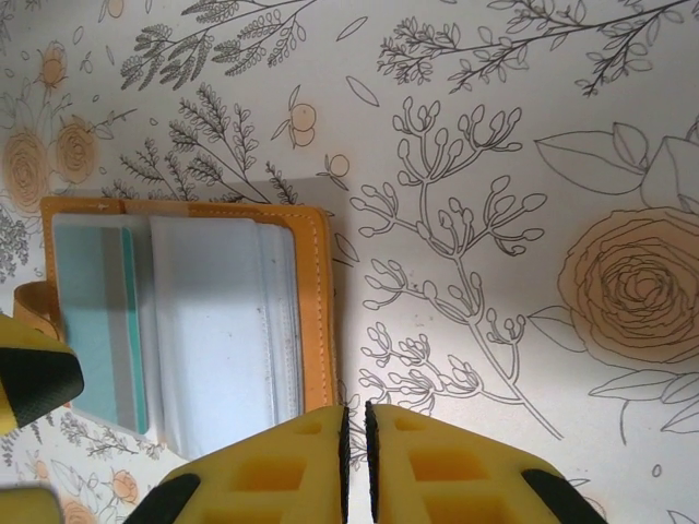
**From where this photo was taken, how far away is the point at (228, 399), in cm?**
15.2 centimetres

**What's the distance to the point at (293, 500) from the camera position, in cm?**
5.8 centimetres

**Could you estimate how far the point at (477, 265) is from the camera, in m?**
0.119 metres

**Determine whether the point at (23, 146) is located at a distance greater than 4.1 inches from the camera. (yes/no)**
yes

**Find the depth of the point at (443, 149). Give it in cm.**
11.9 centimetres

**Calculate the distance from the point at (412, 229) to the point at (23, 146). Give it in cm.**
20.0 centimetres

